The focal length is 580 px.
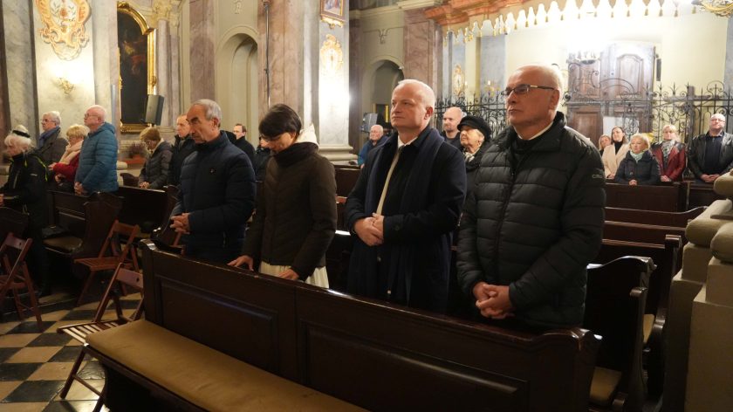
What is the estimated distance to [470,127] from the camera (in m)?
4.20

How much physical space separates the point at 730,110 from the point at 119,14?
13.4 m

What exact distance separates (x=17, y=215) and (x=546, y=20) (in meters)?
8.32

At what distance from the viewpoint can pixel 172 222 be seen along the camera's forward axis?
3.43 m

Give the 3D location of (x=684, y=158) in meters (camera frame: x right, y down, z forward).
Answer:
(4.48, -0.67, 8.18)

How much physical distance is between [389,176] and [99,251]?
145 inches

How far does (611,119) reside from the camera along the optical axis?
49.2 ft

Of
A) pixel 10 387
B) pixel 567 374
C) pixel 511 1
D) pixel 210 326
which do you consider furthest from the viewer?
pixel 511 1

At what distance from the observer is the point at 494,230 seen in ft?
7.20

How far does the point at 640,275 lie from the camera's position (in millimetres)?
2541

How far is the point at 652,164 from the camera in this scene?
7016 millimetres

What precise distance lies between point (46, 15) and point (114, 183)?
284 centimetres

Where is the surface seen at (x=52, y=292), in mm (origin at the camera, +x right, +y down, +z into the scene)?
(-3030, 839, 5605)

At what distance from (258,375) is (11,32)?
6525 millimetres

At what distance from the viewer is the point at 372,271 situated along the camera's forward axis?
2.57 meters

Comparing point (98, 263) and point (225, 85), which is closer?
point (98, 263)

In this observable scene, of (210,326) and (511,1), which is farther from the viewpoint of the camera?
(511,1)

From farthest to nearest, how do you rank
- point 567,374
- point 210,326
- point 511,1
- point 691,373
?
1. point 511,1
2. point 210,326
3. point 691,373
4. point 567,374

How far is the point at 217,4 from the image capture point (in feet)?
39.0

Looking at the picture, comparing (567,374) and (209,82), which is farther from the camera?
(209,82)

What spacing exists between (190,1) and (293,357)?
38.4 ft

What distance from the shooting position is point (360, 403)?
2121 mm

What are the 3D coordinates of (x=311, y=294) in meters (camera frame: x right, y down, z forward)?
(-0.21, 0.34, 2.25)
